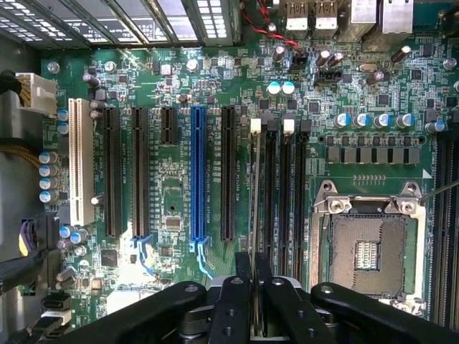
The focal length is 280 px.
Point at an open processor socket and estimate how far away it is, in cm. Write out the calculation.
Position in the image: (367, 251)
Opposite edges: (311, 246), (424, 248)
Apparent span = sqrt((424 - 311)**2 + (248 - 246)**2) = 113 px
Physical span ~ 7.6 cm
Depth = focal length * physical span / apparent span = 280 * 7.6 / 113 = 18.8 cm
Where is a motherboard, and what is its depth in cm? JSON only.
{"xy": [172, 193], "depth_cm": 20.0}
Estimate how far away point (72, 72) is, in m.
0.199
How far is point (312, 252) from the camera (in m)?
0.194
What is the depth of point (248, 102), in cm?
19.3
